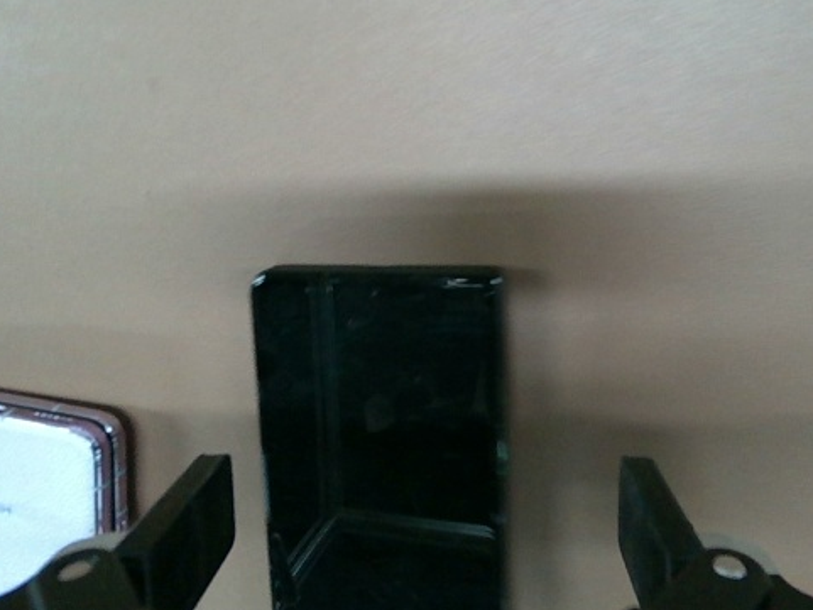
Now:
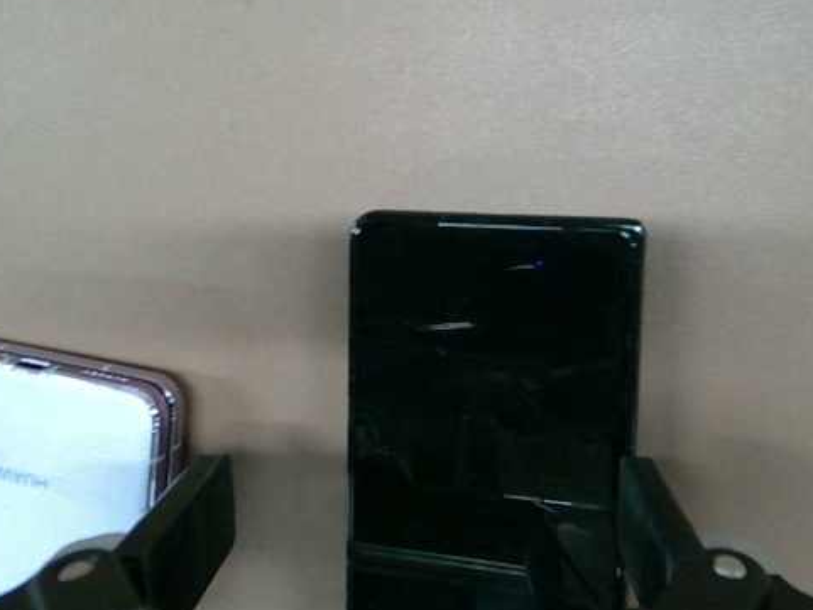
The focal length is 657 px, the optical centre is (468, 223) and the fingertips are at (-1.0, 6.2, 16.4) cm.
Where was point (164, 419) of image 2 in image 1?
[106, 452]
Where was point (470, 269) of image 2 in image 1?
[351, 318]
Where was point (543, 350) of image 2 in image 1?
[418, 387]
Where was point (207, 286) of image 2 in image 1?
[140, 333]
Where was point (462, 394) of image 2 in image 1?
[353, 426]
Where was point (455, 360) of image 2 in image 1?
[345, 397]
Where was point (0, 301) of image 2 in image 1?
out of view
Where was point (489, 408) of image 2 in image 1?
[377, 437]
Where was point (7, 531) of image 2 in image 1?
out of view
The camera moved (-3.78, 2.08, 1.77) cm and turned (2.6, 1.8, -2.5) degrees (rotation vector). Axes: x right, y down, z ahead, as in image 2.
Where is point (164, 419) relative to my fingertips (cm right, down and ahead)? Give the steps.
Match in image 1: (106, 452)
Lens distortion: small
Corrected for the turn = (106, 452) rotated by (-2.6, -1.8, 2.5) degrees = (61, 473)
Shift in x = 61 - 164 = -103 px
Pixels from centre = 61 - 468 = -407 px
Depth = (focal length · move right - pixels from centre · move ahead) / shift = (657 · (-3.78) - (-407) · 1.77) / (-103) = (-2483.46 - (-720.39)) / (-103) = -1763.07 / (-103) = 17.1 cm
Right of the camera = (x - centre x) · depth / focal length = (164 - 468) · 17.1 / 657 = -7.9 cm
Down from the camera = (y - centre y) · depth / focal length = (419 - 223) · 17.1 / 657 = 5.1 cm
Offset = (right, down, depth) - fingertips = (-7.9, 5.1, 17.1) - (-1.0, 6.2, 16.4) = (-6.9, -1.1, 0.7) cm
If I closed now, would that point be between the fingertips? no
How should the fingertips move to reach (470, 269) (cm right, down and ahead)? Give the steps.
Match in image 1: (351, 318)
Lens distortion: small
Corrected for the turn = (351, 318) rotated by (-2.6, -1.8, 2.5) degrees = (324, 344)
Shift in x = 324 - 470 = -146 px
Pixels from centre = 324 - 468 = -144 px
Depth = (focal length · move right - pixels from centre · move ahead) / shift = (657 · (-3.78) - (-144) · 1.77) / (-146) = (-2483.46 - (-254.88)) / (-146) = -2228.58 / (-146) = 15.3 cm
Right of the camera = (x - centre x) · depth / focal length = (470 - 468) · 15.3 / 657 = 0.0 cm
Down from the camera = (y - centre y) · depth / focal length = (269 - 223) · 15.3 / 657 = 1.1 cm
Offset = (right, down, depth) - fingertips = (0.0, 1.1, 15.3) - (-1.0, 6.2, 16.4) = (1.0, -5.1, -1.1) cm
If I closed now, would that point be between the fingertips? no
